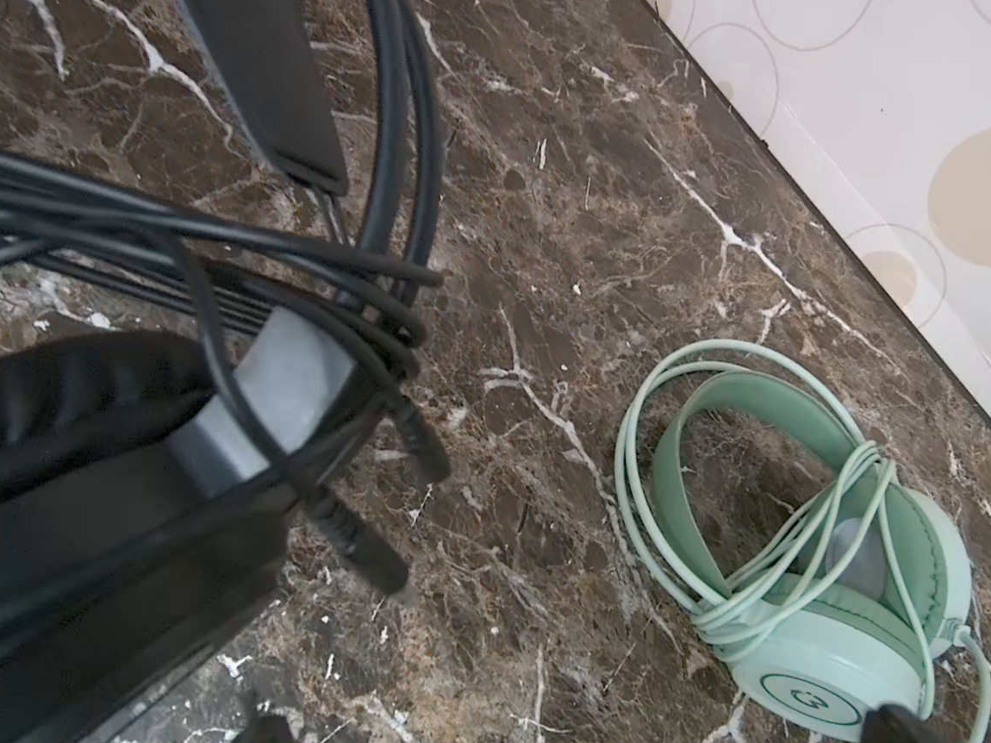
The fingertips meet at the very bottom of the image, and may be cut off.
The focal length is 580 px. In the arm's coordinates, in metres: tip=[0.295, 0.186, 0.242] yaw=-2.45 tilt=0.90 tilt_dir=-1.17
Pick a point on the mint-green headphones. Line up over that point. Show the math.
Mint-green headphones: at (816, 617)
Where the gripper would land: (423, 683)
Offset right in the image ≈ 0.177 m
Offset up in the image ≈ 0.027 m
Image right, in the arm's axes = (cos(yaw), sin(yaw)) = (cos(-2.45), sin(-2.45)) = (-0.770, -0.638)
Image up, in the arm's axes = (-sin(yaw), cos(yaw)) = (0.638, -0.770)
Move = offset right · image right + offset up · image up = 0.177 · (-0.770, -0.638) + 0.027 · (0.638, -0.770) = (-0.119, -0.134) m
New position = tip + move = (0.295, 0.186) + (-0.119, -0.134) = (0.176, 0.052) m
Length of the move = √((-0.119)² + (-0.134)²) = 0.179 m
Lined up before the move (within 0.02 m)? 0.179 ≥ 0.02, so no
